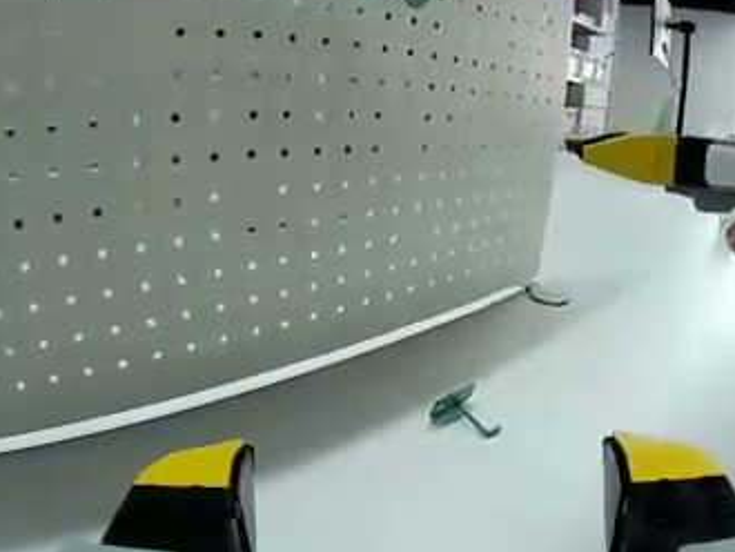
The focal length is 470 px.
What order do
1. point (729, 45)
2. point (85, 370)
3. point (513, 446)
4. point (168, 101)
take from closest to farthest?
1. point (168, 101)
2. point (85, 370)
3. point (513, 446)
4. point (729, 45)

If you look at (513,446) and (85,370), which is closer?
(85,370)

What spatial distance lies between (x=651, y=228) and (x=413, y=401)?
780 millimetres

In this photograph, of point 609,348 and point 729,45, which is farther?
point 729,45

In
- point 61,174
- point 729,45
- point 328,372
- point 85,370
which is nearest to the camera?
point 61,174

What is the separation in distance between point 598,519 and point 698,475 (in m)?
0.208

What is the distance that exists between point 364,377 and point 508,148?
265mm

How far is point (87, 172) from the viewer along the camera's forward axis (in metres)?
0.234

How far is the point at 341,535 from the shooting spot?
0.781 feet

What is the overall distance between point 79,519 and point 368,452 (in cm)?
19.7

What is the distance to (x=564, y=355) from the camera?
1.380 feet

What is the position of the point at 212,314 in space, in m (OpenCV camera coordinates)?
(-0.109, 0.029, 0.319)

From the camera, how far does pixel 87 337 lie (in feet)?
0.871

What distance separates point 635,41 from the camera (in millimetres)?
4195

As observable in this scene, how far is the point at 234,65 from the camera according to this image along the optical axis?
26.3 centimetres

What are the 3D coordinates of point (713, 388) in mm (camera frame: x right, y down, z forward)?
(321, 118, 350)

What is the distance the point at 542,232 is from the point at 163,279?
0.434 meters

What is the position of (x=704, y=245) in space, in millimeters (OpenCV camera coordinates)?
(670, -44, 767)

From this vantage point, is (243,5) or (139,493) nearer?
(139,493)

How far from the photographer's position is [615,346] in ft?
1.419

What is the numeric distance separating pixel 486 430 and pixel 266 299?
0.606 ft

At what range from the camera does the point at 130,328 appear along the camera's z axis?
0.283 m

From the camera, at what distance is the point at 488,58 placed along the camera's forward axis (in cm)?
38.8
